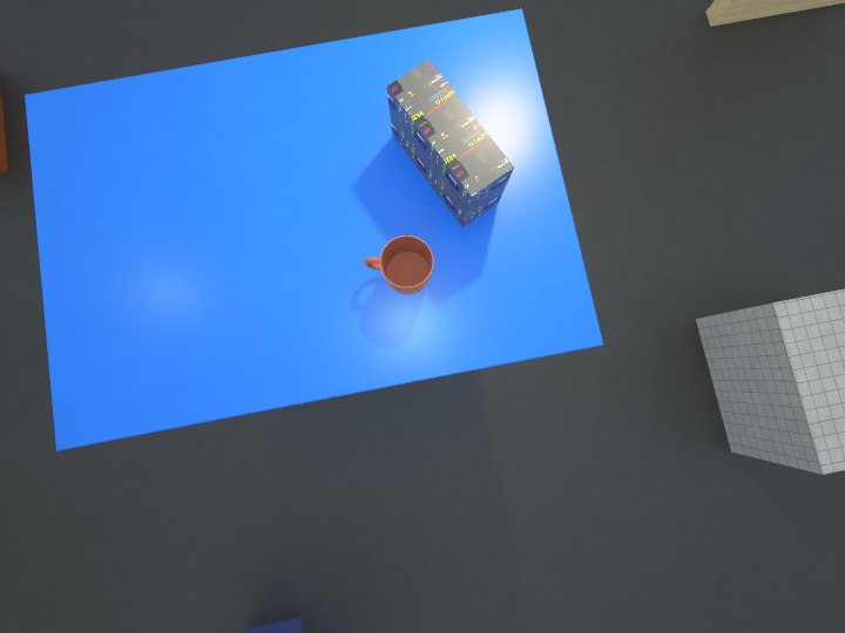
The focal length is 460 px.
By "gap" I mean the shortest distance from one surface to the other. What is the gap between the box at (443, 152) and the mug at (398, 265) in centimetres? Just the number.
8.7

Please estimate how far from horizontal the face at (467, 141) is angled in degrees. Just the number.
0

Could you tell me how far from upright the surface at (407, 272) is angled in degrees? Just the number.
90

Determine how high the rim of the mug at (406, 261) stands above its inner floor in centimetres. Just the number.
8.0

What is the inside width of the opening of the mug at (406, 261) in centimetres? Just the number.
8.4

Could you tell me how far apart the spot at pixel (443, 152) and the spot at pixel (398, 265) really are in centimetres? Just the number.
21.5

